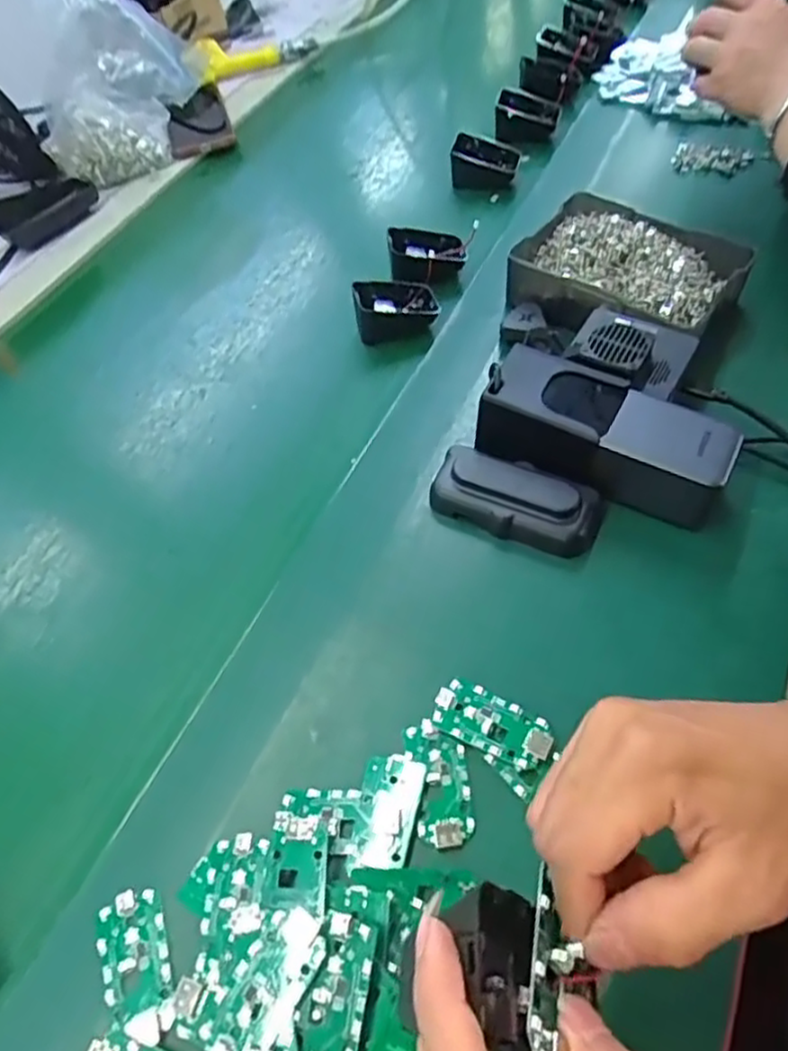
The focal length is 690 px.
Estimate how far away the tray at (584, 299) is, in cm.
55.5
